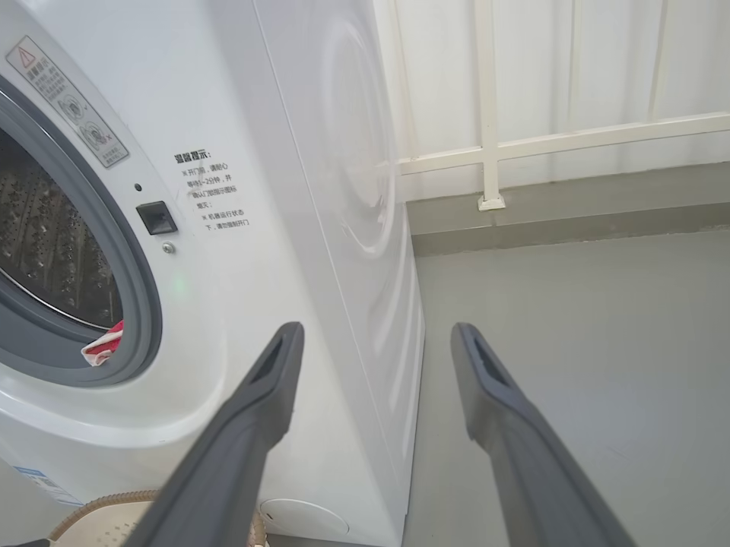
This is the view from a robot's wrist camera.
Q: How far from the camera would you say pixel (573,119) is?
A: 912 millimetres.
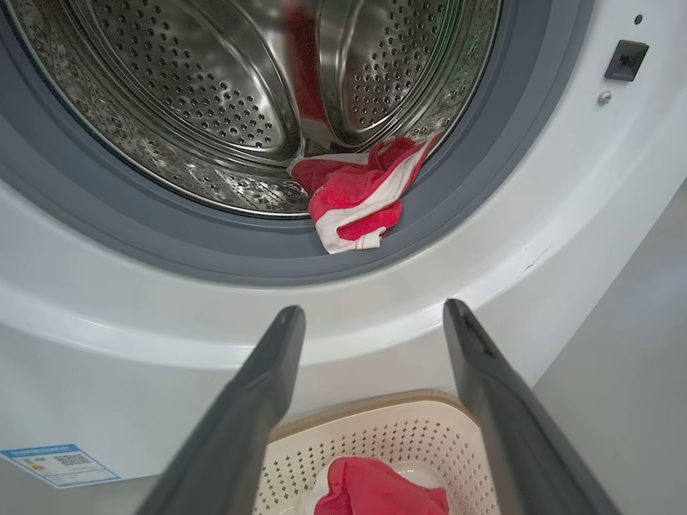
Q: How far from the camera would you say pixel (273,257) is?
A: 263 millimetres.
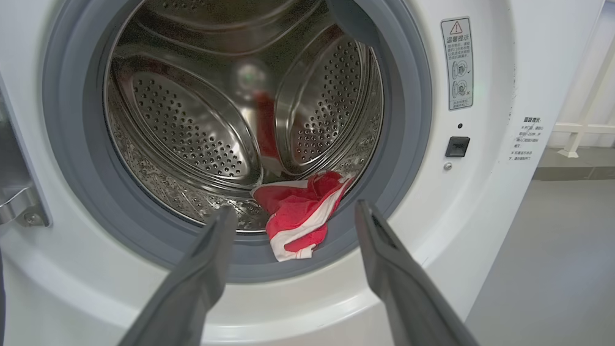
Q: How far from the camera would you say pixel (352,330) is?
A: 390 millimetres.
